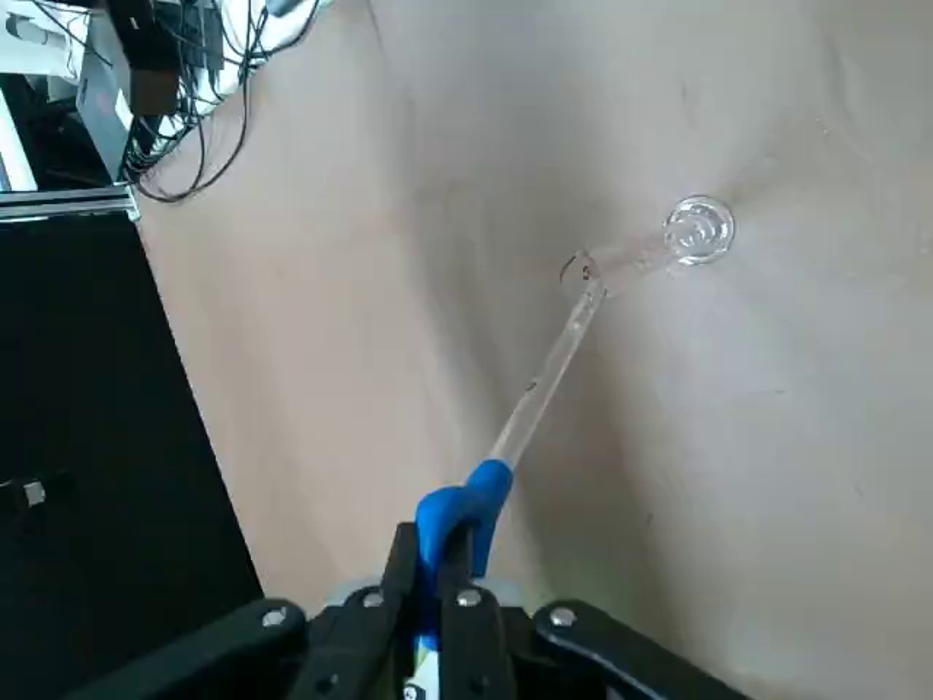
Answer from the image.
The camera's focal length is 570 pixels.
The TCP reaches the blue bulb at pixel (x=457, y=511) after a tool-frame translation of 0.6 centimeters right, 1.3 centimeters up and 0.4 centimeters back.
